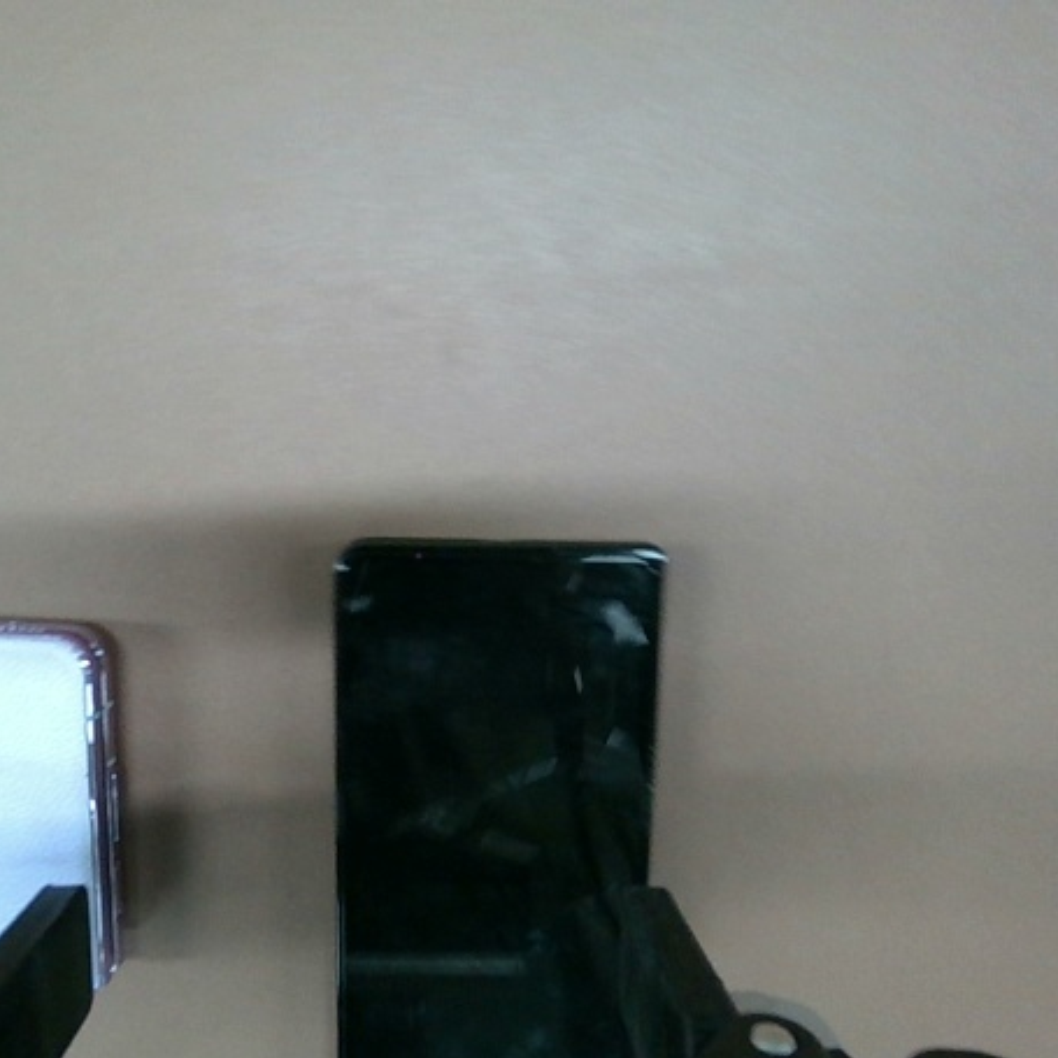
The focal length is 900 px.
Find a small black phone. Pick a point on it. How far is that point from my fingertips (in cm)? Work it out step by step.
Where the fingertips would meet: pixel (357, 908), depth ≈ 16.4 cm
Small black phone: pixel (491, 661), depth ≈ 19.3 cm
Forward = object depth - fingertip depth = 19.3 - 16.4 = 2.9 cm
Right of the fingertips ≈ 2.7 cm
Down from the fingertips ≈ -4.2 cm
Total distance = √(forward² + right² + down²) = √(2.9² + 2.7² + (-4.2)²) = 5.8 cm
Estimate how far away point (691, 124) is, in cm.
18.3
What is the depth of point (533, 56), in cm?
18.2
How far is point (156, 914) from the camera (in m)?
0.22
